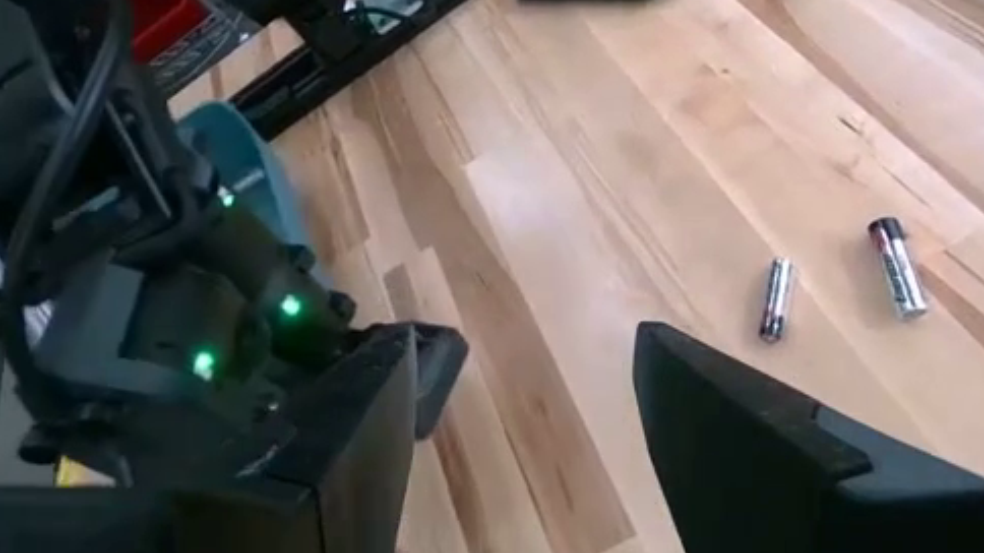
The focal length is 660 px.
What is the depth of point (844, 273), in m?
0.336
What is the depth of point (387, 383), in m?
0.081
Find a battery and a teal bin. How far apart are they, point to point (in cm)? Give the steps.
Battery: pixel (887, 232), depth ≈ 32.6 cm
Teal bin: pixel (240, 163), depth ≈ 56.7 cm
Gap across the image ≈ 40.9 cm
Depth gap = 56.7 - 32.6 = 24.1 cm
Straight-line distance = √(gap across the image² + depth gap²) = √(40.9² + 24.1²) = 47.5 cm
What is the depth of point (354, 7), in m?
0.608
